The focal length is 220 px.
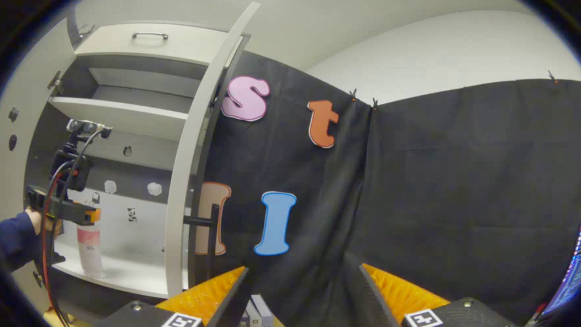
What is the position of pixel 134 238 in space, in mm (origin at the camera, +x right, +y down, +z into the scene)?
(-492, 248, 486)

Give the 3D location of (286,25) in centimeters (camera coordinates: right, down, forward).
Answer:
(-5.3, -137.0, 147.7)

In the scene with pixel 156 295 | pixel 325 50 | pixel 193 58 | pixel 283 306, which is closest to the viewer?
pixel 156 295

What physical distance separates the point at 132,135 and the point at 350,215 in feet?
3.38

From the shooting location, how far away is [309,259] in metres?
0.88

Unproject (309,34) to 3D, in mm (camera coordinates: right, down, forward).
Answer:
(151, -1338, 1579)

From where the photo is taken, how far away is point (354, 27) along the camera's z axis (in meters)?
1.41

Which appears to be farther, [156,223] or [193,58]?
[156,223]

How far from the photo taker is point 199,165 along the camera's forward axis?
0.39 meters

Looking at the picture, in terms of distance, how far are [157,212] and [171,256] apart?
50.6 cm

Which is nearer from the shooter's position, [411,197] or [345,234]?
[411,197]

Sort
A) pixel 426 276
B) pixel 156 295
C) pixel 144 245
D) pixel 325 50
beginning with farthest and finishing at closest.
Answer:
pixel 325 50
pixel 426 276
pixel 144 245
pixel 156 295

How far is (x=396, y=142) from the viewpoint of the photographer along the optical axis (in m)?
0.99

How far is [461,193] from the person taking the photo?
2.186 ft

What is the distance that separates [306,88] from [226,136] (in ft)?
1.59

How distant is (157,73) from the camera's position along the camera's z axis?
458mm

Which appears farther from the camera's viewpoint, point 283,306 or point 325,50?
point 325,50

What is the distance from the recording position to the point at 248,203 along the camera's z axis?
0.77m

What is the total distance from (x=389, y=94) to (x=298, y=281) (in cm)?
133.2

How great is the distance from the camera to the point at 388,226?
0.88 meters

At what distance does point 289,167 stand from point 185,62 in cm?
59.8

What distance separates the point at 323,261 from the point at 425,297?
101.2 cm

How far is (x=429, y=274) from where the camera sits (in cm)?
64.0
